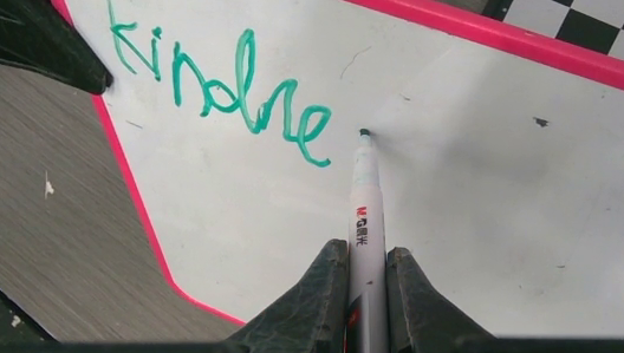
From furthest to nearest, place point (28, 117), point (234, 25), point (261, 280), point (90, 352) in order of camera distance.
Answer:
point (28, 117) → point (261, 280) → point (234, 25) → point (90, 352)

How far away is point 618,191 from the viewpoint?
0.493ft

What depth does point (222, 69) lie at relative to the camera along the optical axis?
198mm

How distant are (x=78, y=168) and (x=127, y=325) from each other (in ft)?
0.450

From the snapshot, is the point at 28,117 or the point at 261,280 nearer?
the point at 261,280

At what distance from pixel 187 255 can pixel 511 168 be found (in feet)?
0.743

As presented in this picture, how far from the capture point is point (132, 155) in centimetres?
27.3

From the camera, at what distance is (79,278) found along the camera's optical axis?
1.479 ft

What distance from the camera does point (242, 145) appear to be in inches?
8.85

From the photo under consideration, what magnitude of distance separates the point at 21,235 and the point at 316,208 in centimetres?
34.6

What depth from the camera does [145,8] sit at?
194 mm

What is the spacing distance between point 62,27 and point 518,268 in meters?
0.206

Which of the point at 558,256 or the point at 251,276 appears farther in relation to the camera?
the point at 251,276

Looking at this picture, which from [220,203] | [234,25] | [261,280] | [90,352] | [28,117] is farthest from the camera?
[28,117]

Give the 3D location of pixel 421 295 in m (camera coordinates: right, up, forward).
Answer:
(0.022, -0.024, 0.100)

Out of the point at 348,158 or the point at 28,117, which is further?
the point at 28,117

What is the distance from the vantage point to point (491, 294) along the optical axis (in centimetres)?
21.6

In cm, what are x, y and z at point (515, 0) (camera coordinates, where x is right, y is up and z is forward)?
(13.9, 12.0, 33.5)

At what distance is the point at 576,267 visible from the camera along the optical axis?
181mm

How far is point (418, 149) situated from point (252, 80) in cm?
6.7

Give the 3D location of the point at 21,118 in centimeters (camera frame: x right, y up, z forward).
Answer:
(-24.7, 4.9, 47.5)

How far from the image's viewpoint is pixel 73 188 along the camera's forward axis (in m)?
0.456

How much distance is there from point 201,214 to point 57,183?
0.771ft
